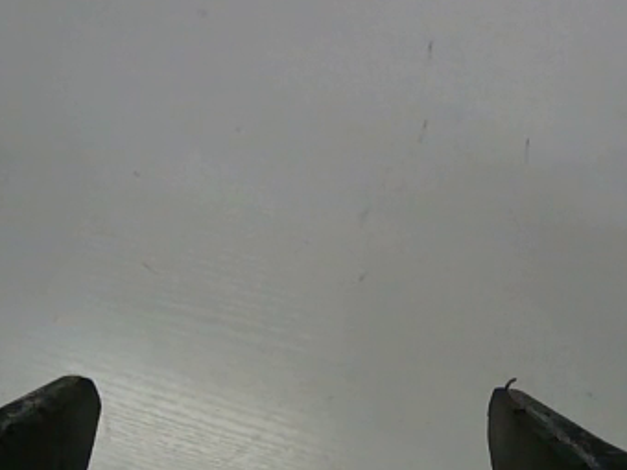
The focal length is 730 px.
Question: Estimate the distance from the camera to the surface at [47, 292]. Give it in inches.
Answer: 15.1 in

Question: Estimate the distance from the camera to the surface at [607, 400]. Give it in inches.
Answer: 15.3 in

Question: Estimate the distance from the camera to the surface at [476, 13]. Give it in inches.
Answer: 18.7 in

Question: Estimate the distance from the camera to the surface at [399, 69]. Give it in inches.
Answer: 17.9 in

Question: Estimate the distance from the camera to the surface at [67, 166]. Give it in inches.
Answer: 16.3 in

